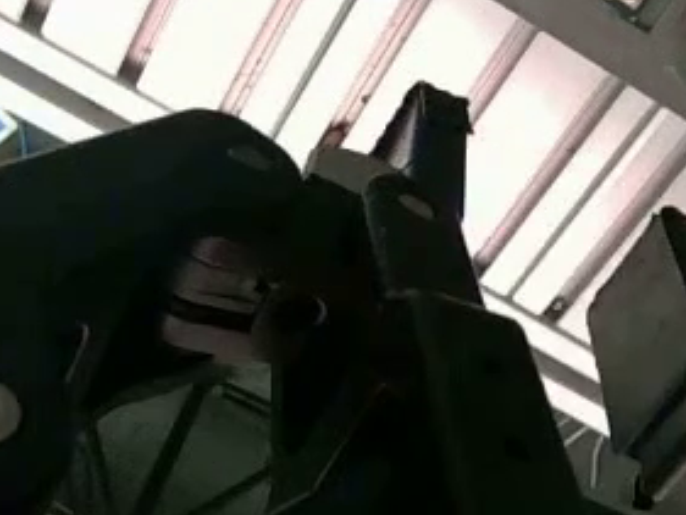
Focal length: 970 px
Seen from the camera, the spot at column 455, row 342 lies at a depth of 9 cm.
Between the spot at column 455, row 342 and the spot at column 635, row 167, the distance is 31 cm.
Between the spot at column 635, row 167 and the spot at column 518, row 506, the one more in the foreground is the spot at column 518, row 506.
The 3D distance between the spot at column 299, row 79 and the spot at column 560, row 10 comes to 10 cm.
The estimated depth of the spot at column 560, row 10 from the camera is 34 cm.
The spot at column 128, row 313 appears at a camera distance of 10 cm.
The range from the camera to the spot at column 306, row 264 is 10 cm.
